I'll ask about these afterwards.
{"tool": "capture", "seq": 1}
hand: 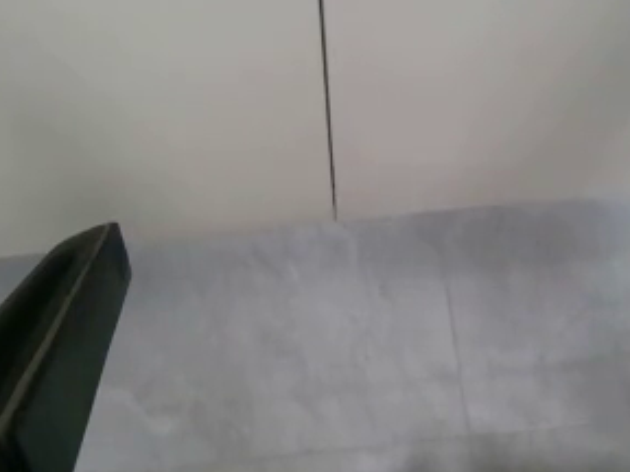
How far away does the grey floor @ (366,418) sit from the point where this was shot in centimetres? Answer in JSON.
{"answer_cm": 75.7}
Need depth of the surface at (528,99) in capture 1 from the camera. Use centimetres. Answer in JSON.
{"answer_cm": 56.4}
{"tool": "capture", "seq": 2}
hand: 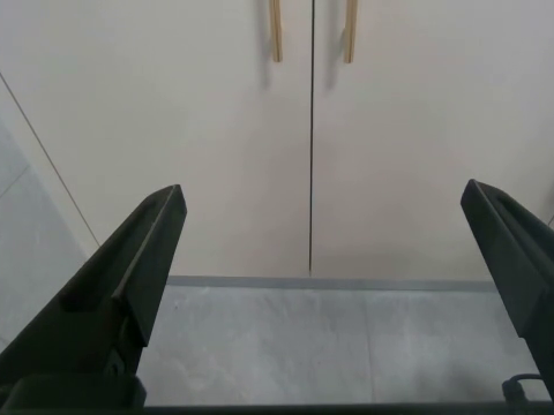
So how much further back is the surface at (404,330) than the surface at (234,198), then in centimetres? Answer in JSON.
{"answer_cm": 14.6}
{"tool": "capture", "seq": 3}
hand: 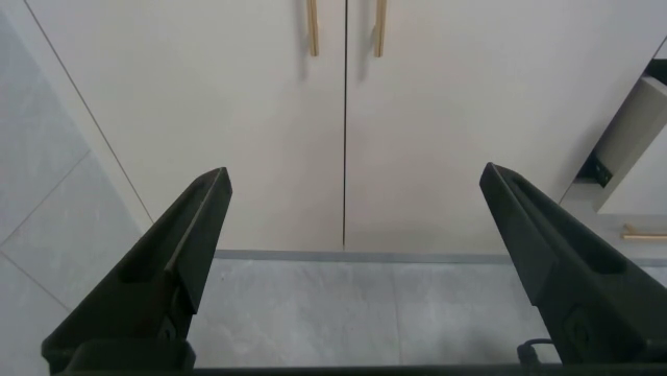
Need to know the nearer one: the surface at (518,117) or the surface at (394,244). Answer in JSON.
{"answer": "surface at (518,117)"}
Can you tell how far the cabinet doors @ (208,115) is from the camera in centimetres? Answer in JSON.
{"answer_cm": 50.8}
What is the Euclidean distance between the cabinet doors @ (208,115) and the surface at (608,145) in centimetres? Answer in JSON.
{"answer_cm": 62.2}
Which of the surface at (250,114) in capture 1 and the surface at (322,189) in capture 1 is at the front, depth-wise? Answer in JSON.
{"answer": "surface at (250,114) in capture 1"}
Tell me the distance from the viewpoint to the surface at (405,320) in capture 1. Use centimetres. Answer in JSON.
{"answer_cm": 79.2}
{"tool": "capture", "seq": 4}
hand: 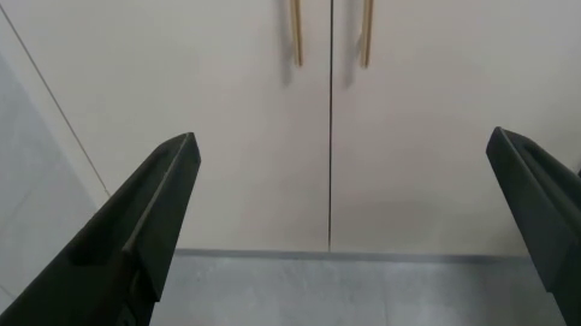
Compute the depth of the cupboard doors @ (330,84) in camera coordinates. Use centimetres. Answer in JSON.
{"answer_cm": 51.4}
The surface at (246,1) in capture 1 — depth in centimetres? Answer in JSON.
{"answer_cm": 43.2}
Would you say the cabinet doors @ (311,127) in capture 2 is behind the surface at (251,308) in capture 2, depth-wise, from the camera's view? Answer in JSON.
{"answer": false}
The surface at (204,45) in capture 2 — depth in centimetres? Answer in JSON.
{"answer_cm": 43.9}
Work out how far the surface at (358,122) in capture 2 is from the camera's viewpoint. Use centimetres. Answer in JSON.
{"answer_cm": 49.6}
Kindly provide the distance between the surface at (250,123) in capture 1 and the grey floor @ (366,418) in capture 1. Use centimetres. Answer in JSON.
{"answer_cm": 36.3}
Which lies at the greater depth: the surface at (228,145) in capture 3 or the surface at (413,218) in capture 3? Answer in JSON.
{"answer": "surface at (413,218) in capture 3"}
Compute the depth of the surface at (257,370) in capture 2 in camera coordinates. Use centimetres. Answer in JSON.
{"answer_cm": 70.4}
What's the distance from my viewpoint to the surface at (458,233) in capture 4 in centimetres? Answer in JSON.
{"answer_cm": 72.6}
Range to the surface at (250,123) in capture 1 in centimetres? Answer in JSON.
{"answer_cm": 55.2}
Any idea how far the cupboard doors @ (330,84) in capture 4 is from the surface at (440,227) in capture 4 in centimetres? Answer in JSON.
{"answer_cm": 37.9}
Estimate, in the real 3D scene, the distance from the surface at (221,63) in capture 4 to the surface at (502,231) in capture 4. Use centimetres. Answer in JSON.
{"answer_cm": 58.5}
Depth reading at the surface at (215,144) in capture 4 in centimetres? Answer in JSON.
{"answer_cm": 60.1}
